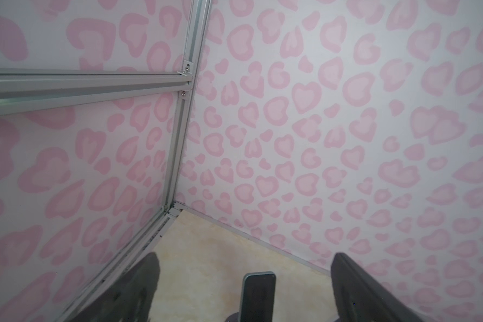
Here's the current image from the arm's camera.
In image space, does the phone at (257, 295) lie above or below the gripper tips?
Below
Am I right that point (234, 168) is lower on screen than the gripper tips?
No
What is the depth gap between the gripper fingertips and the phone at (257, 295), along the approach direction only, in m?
About 0.134 m
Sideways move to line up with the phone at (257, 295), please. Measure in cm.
2.3 cm right
